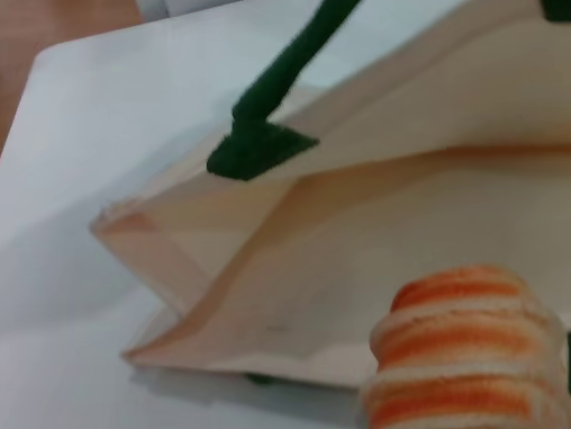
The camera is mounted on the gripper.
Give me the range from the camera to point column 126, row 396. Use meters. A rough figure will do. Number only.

0.37

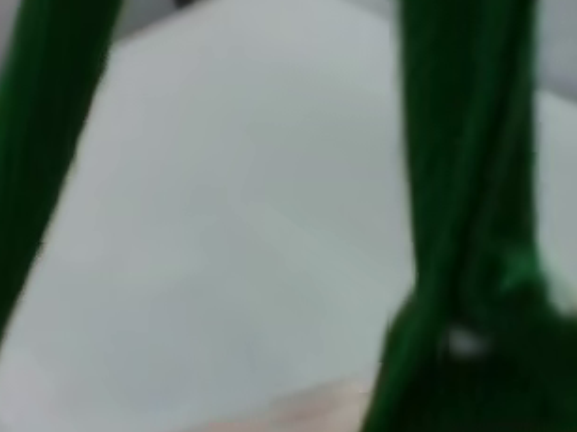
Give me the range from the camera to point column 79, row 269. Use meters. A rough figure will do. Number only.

0.55

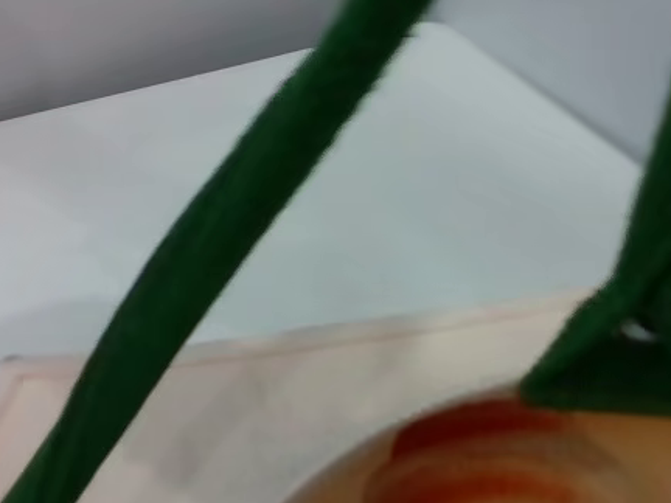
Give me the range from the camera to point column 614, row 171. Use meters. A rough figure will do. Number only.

0.58

